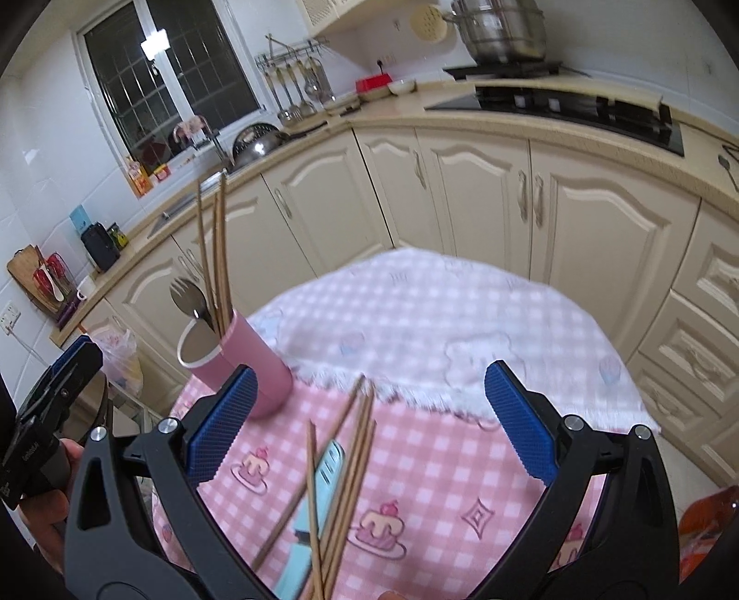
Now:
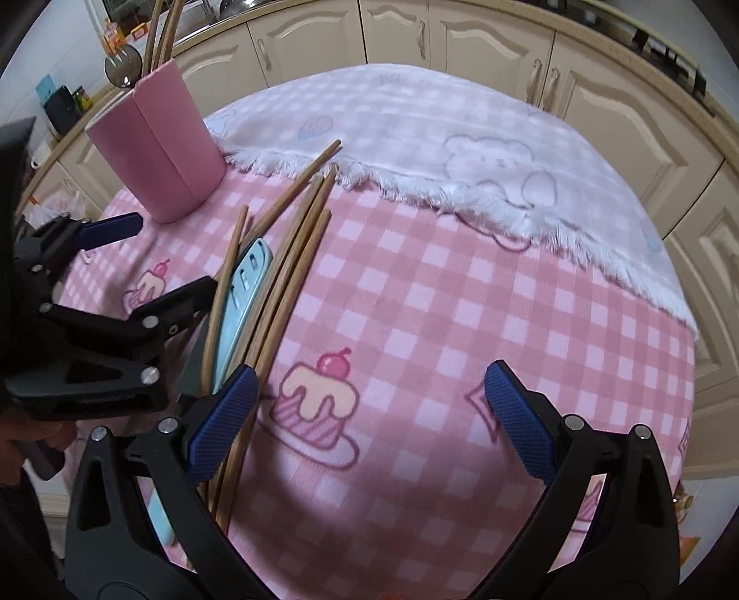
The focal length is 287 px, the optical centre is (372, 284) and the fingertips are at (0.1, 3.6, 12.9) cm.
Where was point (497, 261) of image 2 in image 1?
[480, 439]
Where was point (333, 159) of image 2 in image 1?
[370, 377]
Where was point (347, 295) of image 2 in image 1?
[392, 472]
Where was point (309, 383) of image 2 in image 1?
[376, 519]
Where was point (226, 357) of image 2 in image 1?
[326, 510]
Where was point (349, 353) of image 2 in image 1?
[397, 503]
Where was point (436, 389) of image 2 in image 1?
[445, 515]
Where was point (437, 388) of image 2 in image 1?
[446, 515]
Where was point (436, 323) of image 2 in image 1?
[443, 482]
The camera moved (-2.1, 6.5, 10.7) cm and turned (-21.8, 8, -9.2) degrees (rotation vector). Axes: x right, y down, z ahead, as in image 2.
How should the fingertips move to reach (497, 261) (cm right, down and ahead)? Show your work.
Same point in image 1: (480, 439)
Lens distortion: too large to triangulate
Depth by eye ≈ 13.6 cm
Right of the camera ≈ 6.4 cm
Down from the camera ≈ -1.2 cm
From the fingertips = (right, down, depth) − fingertips = (6.4, -1.2, 13.6) − (0.1, 3.6, 12.9) = (6.3, -4.8, 0.7) cm
Between the fingers? no
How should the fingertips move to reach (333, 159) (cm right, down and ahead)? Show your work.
Same point in image 1: (370, 377)
Lens distortion: too large to triangulate
Depth by eye ≈ 18.0 cm
Right of the camera ≈ -2.7 cm
Down from the camera ≈ -8.5 cm
From the fingertips = (right, down, depth) − fingertips = (-2.7, -8.5, 18.0) − (0.1, 3.6, 12.9) = (-2.8, -12.1, 5.1) cm
Between the fingers? no
